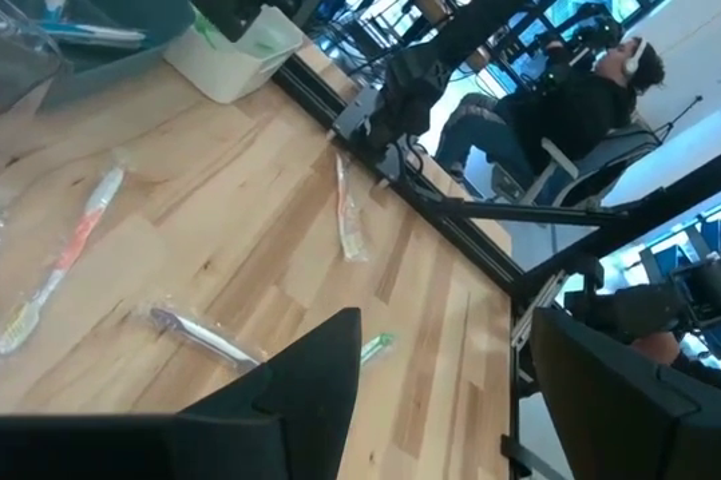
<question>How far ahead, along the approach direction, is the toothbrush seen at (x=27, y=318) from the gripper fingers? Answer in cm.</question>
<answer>about 14.8 cm</answer>
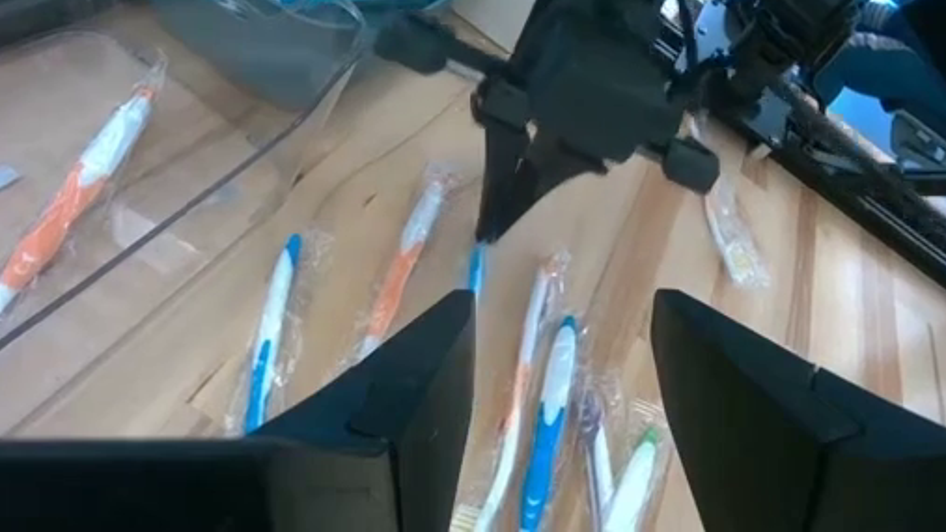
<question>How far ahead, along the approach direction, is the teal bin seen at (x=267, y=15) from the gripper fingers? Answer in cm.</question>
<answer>about 20.8 cm</answer>
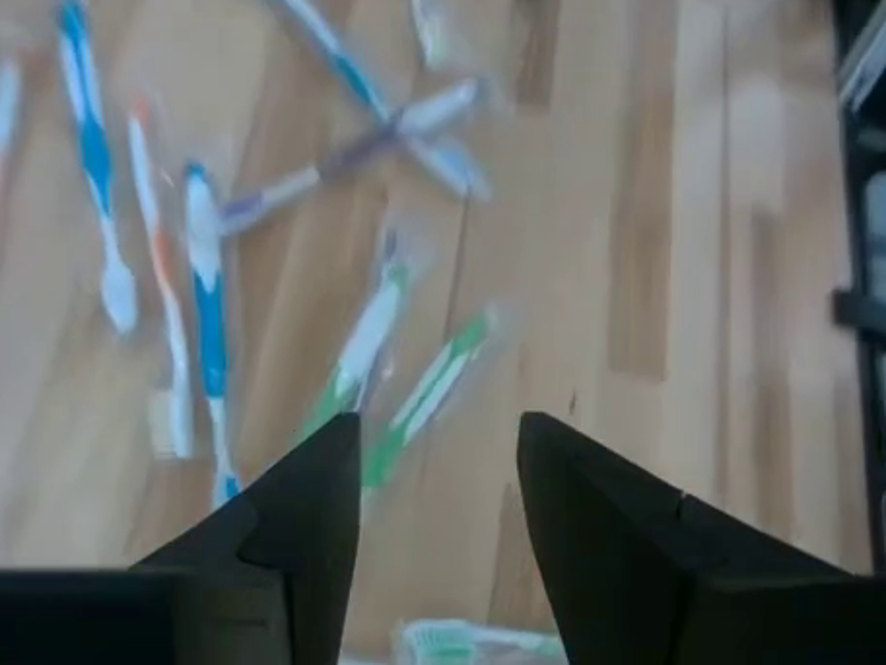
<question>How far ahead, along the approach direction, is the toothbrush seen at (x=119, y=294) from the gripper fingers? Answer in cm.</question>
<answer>about 17.6 cm</answer>
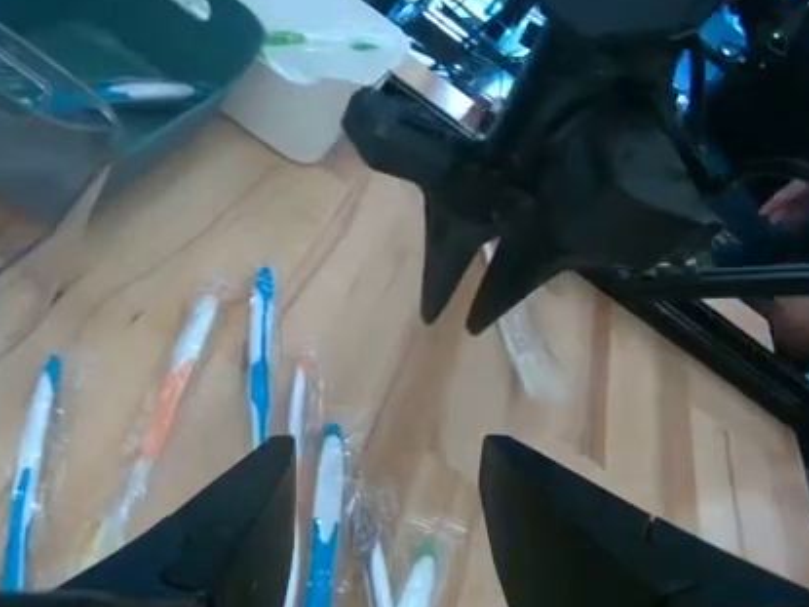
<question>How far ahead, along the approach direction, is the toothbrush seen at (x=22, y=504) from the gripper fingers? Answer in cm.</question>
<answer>about 11.3 cm</answer>
